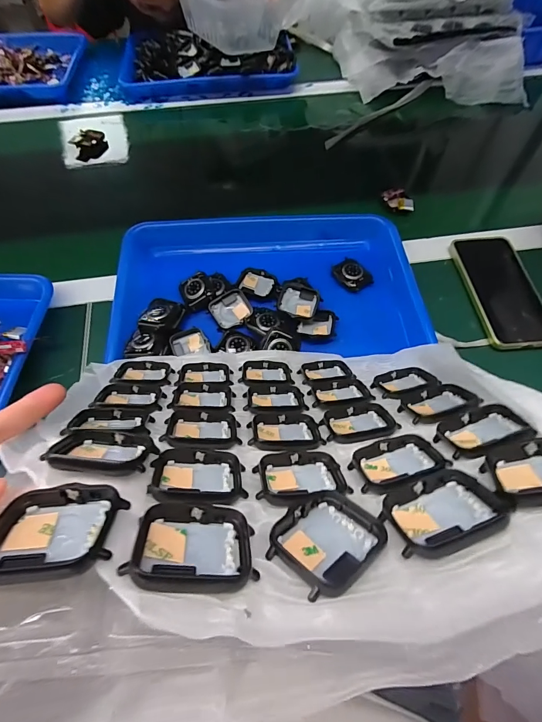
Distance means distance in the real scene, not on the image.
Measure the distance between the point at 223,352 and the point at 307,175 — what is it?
828mm

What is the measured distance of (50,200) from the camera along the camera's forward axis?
153.2 centimetres

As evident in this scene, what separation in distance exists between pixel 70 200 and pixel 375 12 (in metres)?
1.453

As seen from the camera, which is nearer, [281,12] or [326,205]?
[281,12]

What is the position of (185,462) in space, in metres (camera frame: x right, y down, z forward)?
(-0.045, 0.054, 0.194)

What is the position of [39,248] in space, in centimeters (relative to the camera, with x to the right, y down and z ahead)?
(-97.3, -47.5, 153.3)

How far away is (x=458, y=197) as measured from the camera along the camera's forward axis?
0.892 m

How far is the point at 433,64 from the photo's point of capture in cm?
62.0

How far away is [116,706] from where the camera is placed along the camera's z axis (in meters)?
0.119

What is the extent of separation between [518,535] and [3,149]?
5.706ft

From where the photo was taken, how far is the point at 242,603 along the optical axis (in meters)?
0.123

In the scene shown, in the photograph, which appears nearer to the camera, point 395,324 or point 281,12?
point 395,324

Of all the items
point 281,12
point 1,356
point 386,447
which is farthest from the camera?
point 281,12

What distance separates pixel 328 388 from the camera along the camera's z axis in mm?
303

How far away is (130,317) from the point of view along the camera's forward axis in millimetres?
382

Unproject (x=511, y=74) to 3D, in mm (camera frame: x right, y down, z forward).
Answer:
(415, -494, 629)

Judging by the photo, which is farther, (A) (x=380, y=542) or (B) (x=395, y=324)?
(B) (x=395, y=324)

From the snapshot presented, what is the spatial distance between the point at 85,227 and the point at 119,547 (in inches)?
75.78

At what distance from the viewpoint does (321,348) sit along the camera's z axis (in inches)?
14.94

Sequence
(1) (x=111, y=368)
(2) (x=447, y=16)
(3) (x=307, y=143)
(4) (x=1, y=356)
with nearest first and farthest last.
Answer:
(1) (x=111, y=368), (4) (x=1, y=356), (2) (x=447, y=16), (3) (x=307, y=143)

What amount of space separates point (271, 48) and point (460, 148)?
1074 millimetres

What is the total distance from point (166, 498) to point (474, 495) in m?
0.136

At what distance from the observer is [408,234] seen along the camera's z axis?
0.951 metres
